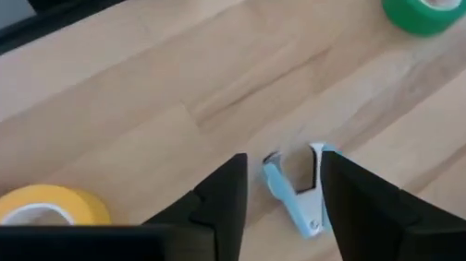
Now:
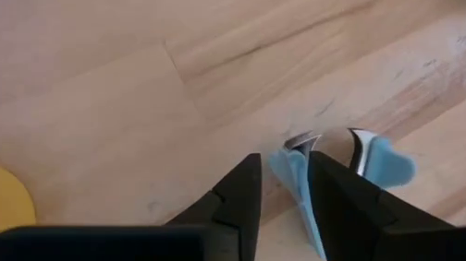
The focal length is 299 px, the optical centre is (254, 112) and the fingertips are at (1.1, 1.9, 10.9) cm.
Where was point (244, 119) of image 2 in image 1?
[241, 146]
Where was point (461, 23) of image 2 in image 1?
[399, 55]
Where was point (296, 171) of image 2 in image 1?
[275, 179]
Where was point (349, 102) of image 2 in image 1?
[317, 124]
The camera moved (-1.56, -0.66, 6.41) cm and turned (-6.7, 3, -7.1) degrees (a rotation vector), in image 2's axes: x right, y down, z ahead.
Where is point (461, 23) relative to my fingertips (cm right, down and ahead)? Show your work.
Same point in image 1: (399, 55)
Lens distortion: small
Without the rotation = (399, 55) rotated by (6.7, -3, 7.1) degrees = (392, 37)
Parallax in x = 392 - 461 = -69 px
Pixels from centre = 392 - 254 = 138 px
Depth = (focal length * move right - pixels from centre * move ahead) / parallax = (299 * (-1.56) - 138 * 6.41) / (-69) = (-466.44 - 884.58) / (-69) = -1351.02 / (-69) = 19.6 cm
Right of the camera ~ 13.8 cm
Down from the camera ~ -5.9 cm
Offset = (right, down, depth) - fingertips = (13.8, -5.9, 19.6) - (1.1, 1.9, 10.9) = (12.7, -7.8, 8.7) cm
Would closing now pinch that exact spot? no
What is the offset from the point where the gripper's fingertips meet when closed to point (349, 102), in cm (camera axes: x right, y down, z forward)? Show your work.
Same point in image 1: (317, 124)
Lens distortion: small
Without the rotation = (317, 124) rotated by (6.7, -3, 7.1) degrees = (301, 96)
Parallax in x = 301 - 349 = -48 px
Pixels from centre = 301 - 254 = 47 px
Depth = (focal length * move right - pixels from centre * move ahead) / parallax = (299 * (-1.56) - 47 * 6.41) / (-48) = (-466.44 - 301.27) / (-48) = -767.71 / (-48) = 16.0 cm
Right of the camera = (x - centre x) * depth / focal length = (349 - 254) * 16.0 / 299 = 5.1 cm
Down from the camera = (y - centre y) * depth / focal length = (102 - 112) * 16.0 / 299 = -0.5 cm
Offset = (right, down, depth) - fingertips = (5.1, -0.5, 16.0) - (1.1, 1.9, 10.9) = (4.0, -2.4, 5.1) cm
Would closing now pinch that exact spot? no
